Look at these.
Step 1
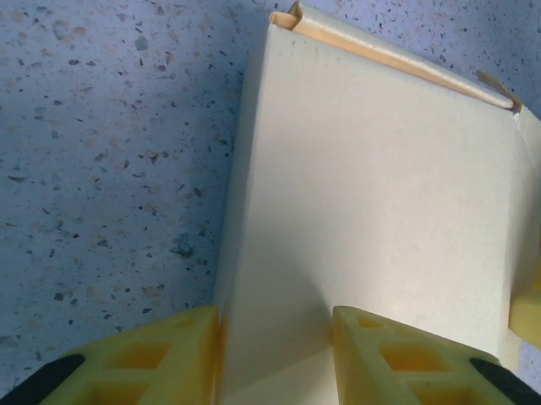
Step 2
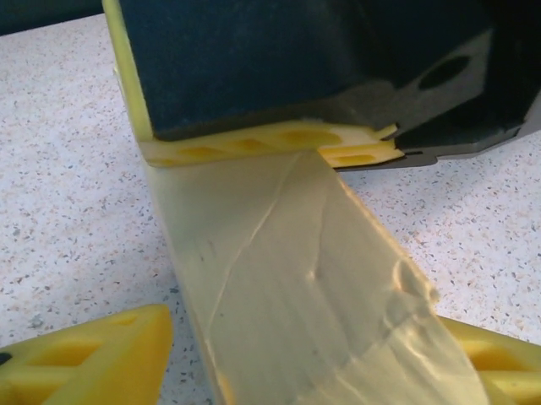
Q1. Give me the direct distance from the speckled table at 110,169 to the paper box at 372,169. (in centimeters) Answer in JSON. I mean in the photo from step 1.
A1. {"answer_cm": 8.4}

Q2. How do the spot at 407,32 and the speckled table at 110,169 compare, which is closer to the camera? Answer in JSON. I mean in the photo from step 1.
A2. {"answer": "speckled table at 110,169"}

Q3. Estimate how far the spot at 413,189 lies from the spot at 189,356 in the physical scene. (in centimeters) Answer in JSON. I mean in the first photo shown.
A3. {"answer_cm": 8.5}

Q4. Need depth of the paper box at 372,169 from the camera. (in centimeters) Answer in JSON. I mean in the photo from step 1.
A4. {"answer_cm": 10.2}

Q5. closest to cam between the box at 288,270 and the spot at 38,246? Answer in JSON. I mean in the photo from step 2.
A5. {"answer": "box at 288,270"}

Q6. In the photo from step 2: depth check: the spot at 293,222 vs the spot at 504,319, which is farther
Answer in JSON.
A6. {"answer": "spot at 504,319"}

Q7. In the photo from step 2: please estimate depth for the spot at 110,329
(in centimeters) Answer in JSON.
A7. {"answer_cm": 7.4}

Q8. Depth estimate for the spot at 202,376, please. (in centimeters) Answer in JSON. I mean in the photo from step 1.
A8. {"answer_cm": 7.4}

